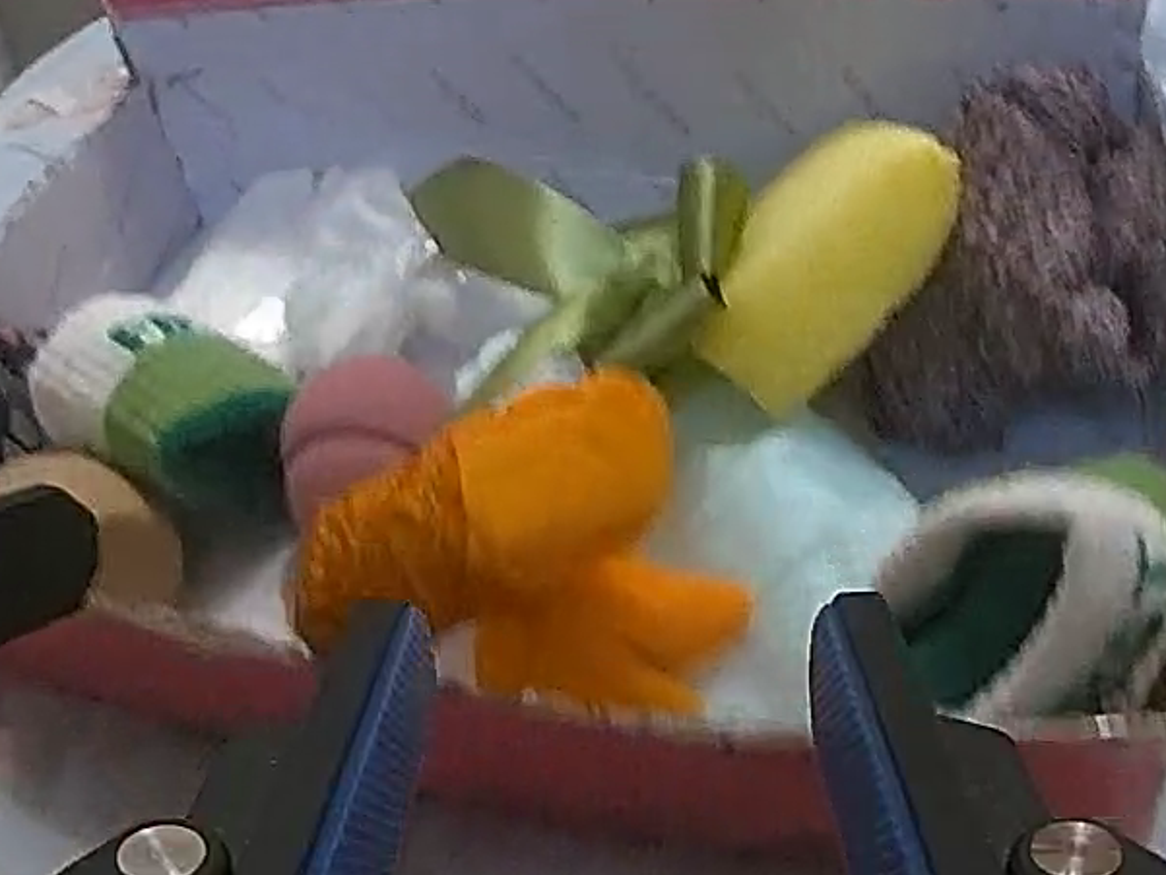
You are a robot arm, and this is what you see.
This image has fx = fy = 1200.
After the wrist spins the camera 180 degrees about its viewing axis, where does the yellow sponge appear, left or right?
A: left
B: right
A
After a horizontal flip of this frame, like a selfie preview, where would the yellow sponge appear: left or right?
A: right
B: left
B
